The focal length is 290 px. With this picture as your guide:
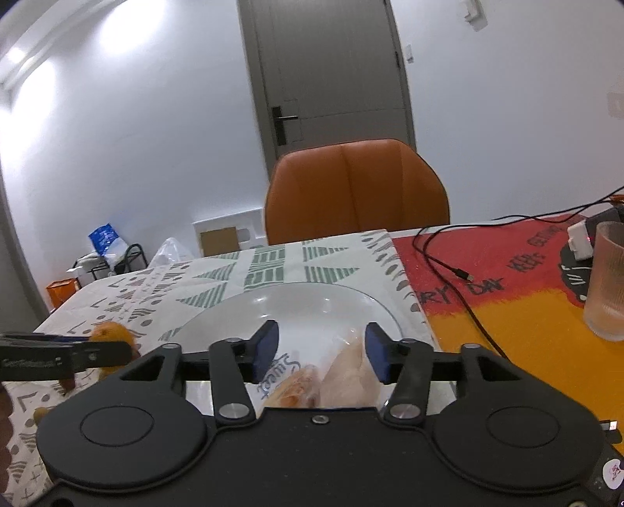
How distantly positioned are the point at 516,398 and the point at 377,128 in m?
1.735

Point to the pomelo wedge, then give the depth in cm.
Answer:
(347, 378), 19.5 cm

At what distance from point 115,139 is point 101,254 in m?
0.789

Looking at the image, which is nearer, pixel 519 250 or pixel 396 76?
pixel 519 250

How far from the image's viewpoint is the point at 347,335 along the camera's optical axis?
10.02 inches

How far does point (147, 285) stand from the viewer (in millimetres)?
470

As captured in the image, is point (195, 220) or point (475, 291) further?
point (195, 220)

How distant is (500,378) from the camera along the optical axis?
68 mm

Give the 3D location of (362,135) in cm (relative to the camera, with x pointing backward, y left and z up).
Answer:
(-158.6, -24.3, 70.9)

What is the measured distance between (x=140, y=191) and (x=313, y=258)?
1747 mm

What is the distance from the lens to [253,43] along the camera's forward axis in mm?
1338

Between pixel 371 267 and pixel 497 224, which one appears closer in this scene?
pixel 371 267

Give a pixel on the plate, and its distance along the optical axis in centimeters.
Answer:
[312, 308], 29.1 centimeters

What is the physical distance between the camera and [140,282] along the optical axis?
0.485 m

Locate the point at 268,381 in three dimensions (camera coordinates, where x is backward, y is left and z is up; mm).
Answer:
(-231, 44, -106)

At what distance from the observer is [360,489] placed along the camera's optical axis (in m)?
0.036

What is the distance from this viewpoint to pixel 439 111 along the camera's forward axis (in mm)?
1180

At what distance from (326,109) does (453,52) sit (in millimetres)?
827

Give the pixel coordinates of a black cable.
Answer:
(449, 265)

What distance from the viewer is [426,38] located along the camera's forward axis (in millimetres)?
1027

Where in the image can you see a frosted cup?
(606, 281)
